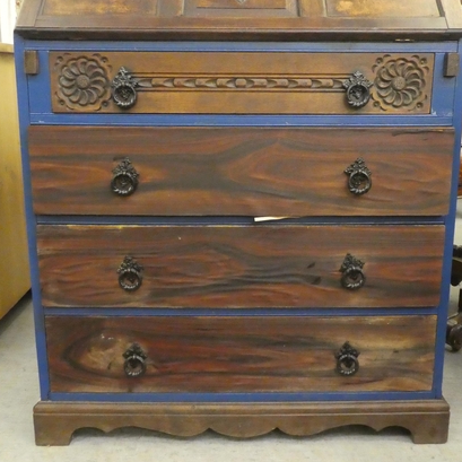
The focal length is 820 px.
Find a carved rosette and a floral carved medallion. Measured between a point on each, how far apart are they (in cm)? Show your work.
Carved rosette: at (83, 81), depth ≈ 145.4 cm
Floral carved medallion: at (401, 81), depth ≈ 146.2 cm
Difference in the image plane ≈ 56.9 cm
Depth difference = 146.2 - 145.4 = 0.8 cm
Straight-line distance = sqrt(difference in the image plane^2 + depth difference^2) = sqrt(56.9^2 + 0.8^2) = 56.9 cm
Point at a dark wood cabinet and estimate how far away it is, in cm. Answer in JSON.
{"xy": [242, 177], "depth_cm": 147.9}
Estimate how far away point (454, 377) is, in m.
1.83
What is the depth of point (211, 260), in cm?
151.5
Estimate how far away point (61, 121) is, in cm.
146.8
